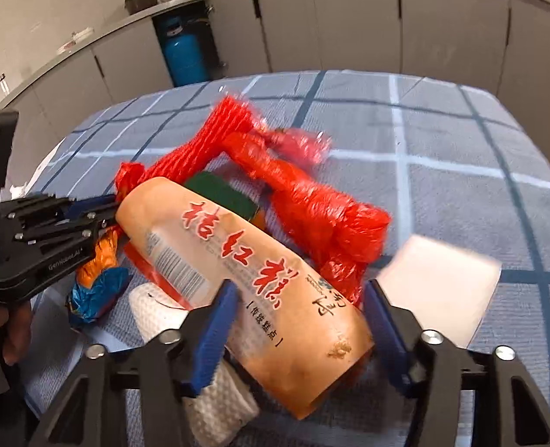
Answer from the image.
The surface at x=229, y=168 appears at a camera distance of 24.3 centimetres.
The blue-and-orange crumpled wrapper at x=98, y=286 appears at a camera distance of 15.2 centimetres.
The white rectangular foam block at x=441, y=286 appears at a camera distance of 10.8 centimetres.
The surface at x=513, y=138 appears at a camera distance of 20.1 centimetres.
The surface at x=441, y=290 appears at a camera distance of 10.7 centimetres.
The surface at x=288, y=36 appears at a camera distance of 117.7 centimetres.
